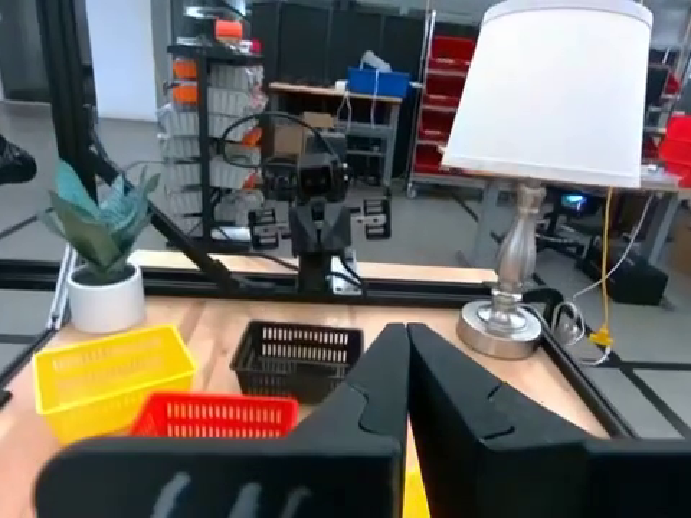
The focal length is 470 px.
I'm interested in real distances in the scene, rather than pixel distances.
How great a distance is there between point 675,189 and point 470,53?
2285mm

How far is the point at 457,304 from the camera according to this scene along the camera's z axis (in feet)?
2.657

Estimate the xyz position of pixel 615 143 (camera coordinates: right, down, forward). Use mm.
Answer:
(304, -130, 517)

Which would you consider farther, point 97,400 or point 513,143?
point 513,143

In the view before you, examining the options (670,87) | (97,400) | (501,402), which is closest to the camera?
(501,402)

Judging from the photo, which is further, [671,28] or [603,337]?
[671,28]

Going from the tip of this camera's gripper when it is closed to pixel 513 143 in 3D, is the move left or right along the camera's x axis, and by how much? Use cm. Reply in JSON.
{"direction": "right", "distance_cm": 18.1}

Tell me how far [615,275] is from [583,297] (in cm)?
23.2

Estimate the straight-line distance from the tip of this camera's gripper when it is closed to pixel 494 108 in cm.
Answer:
51.3

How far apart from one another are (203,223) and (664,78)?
4131 millimetres

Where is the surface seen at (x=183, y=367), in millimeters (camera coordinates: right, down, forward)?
(-186, 125, 541)

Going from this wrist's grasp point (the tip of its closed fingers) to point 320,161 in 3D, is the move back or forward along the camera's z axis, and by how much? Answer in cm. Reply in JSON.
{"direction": "forward", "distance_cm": 48.6}

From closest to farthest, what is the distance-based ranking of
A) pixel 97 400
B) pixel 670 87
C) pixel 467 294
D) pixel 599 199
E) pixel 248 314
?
1. pixel 97 400
2. pixel 248 314
3. pixel 467 294
4. pixel 599 199
5. pixel 670 87

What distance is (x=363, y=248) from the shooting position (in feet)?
10.579

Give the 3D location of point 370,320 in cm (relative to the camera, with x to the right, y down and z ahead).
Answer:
(4.1, 9.9, 75.5)

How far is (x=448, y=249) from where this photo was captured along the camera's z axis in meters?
3.341

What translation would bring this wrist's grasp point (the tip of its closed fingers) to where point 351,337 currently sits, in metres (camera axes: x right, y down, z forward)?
(-0.004, 0.085, 0.516)

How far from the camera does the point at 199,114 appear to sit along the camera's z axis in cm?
255.0

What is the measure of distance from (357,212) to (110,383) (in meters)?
0.367

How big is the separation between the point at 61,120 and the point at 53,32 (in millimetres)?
111

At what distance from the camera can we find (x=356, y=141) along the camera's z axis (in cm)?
438.9

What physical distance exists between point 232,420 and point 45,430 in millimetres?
199

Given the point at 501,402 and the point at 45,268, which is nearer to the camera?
the point at 501,402

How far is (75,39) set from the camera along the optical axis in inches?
24.86

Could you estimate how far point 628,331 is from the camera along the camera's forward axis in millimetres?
2468

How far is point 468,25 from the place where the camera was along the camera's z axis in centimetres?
414.3

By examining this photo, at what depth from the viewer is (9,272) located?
772 millimetres
